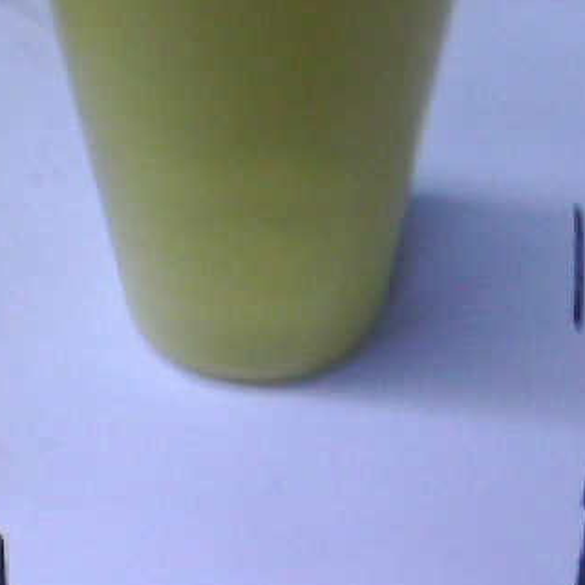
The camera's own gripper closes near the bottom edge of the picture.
In the gripper frame, the vertical correction needed to align with the cup at (255, 37) is 6cm up.
In the gripper's forward direction, the gap from the tips to the cup at (255, 37) measures 3cm.
